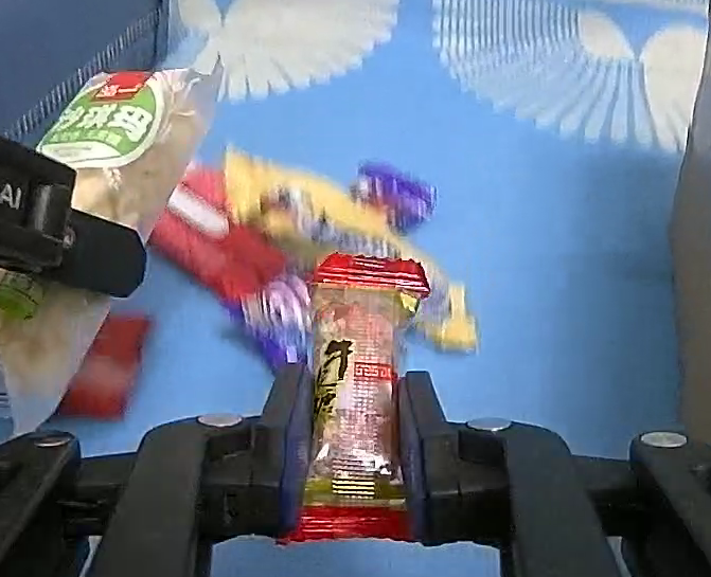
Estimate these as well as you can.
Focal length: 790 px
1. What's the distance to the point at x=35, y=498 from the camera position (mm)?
Its depth is about 77 mm.
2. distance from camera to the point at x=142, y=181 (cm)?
It's 21.5 cm away.
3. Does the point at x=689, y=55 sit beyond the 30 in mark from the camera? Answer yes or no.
no
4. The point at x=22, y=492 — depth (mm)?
About 78 mm.
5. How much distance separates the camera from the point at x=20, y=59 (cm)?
The point at x=20, y=59 sits about 38.8 cm away.
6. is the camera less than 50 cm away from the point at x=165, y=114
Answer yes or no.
yes
